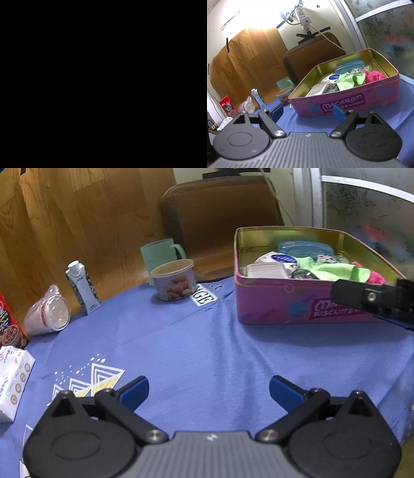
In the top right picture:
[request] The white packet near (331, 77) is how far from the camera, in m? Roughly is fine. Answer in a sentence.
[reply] From where the picture was taken, the white packet near (331, 77) is about 0.40m away.
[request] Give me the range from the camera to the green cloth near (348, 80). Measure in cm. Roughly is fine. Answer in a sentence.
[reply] The green cloth near (348, 80) appears at a camera distance of 27cm.
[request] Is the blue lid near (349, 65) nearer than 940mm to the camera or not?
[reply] Yes
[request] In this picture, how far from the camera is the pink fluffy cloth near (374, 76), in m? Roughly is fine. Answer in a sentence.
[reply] Relative to the camera, the pink fluffy cloth near (374, 76) sits at a depth of 0.19m.
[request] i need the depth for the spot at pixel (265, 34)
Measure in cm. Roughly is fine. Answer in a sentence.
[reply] The spot at pixel (265, 34) lies at roughly 52cm from the camera.
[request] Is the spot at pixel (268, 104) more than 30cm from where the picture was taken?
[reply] Yes
